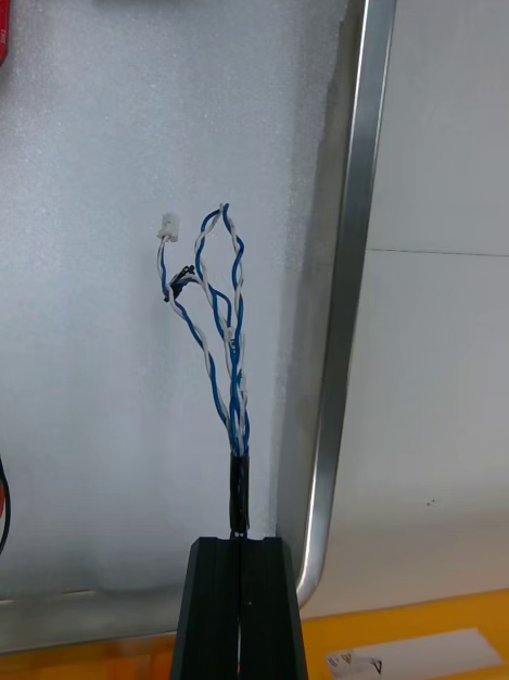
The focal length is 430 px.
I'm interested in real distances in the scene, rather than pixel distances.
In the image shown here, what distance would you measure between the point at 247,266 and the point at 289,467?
0.095 meters

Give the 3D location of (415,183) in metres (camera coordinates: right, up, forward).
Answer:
(0.071, 0.069, 0.191)

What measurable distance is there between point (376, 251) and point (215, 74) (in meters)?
0.098

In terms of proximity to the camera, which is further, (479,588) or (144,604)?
(479,588)

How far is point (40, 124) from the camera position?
14.9 cm

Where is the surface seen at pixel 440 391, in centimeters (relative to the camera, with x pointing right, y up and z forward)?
(9.6, -2.7, 22.4)

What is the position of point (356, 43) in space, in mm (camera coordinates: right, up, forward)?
(35, 102, 148)

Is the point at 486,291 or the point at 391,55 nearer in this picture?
the point at 391,55

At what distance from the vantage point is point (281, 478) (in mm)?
206

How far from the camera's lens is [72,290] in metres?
0.166

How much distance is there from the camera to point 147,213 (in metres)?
0.165

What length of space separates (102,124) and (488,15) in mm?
164

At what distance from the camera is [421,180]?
19.1cm

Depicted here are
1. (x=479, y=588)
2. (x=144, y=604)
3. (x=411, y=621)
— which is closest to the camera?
(x=144, y=604)

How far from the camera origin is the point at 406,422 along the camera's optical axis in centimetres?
22.4

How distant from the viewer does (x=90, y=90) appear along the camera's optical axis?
149 millimetres

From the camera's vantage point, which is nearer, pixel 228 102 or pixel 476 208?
pixel 228 102

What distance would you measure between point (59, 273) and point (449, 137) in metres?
0.175

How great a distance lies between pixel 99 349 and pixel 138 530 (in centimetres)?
9.0

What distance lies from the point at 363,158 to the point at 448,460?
0.170 metres

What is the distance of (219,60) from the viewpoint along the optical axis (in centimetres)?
15.6

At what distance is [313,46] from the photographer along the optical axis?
16.2 cm

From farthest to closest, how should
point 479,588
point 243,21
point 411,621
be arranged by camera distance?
point 479,588
point 411,621
point 243,21
